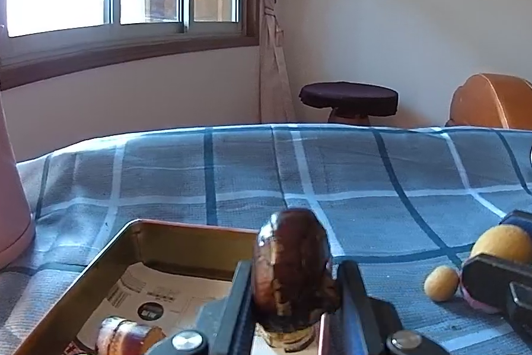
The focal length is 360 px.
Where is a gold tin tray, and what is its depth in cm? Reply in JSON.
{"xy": [165, 243], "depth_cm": 26.0}
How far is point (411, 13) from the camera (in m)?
2.216
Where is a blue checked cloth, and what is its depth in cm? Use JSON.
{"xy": [308, 177], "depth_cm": 39.6}
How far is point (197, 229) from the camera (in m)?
0.249
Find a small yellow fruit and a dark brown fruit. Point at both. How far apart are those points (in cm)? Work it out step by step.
Small yellow fruit: pixel (442, 281), depth ≈ 24.0 cm
Dark brown fruit: pixel (292, 266), depth ≈ 9.7 cm
Offset across the image ≈ 11.7 cm
Depth offset = 24.0 − 9.7 = 14.3 cm
Straight-line distance = √(offset across the image² + depth offset²) = √(11.7² + 14.3²) = 18.5 cm
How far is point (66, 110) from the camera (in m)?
1.035
